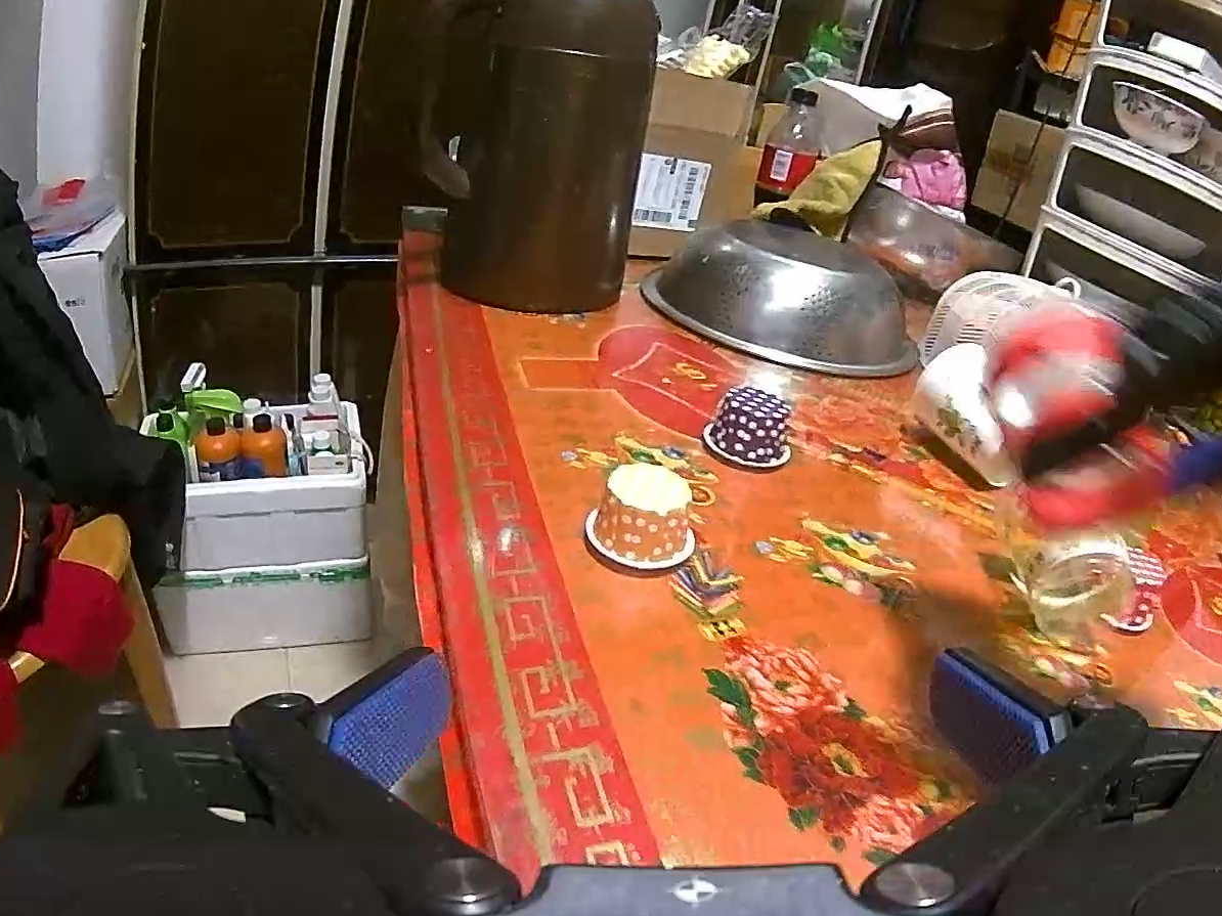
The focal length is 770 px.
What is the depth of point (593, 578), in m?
0.323
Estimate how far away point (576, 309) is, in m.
0.585
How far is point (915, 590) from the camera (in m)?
0.364
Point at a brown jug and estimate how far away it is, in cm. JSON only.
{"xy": [536, 181], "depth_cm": 52.6}
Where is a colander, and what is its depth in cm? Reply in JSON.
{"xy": [792, 297], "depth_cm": 58.9}
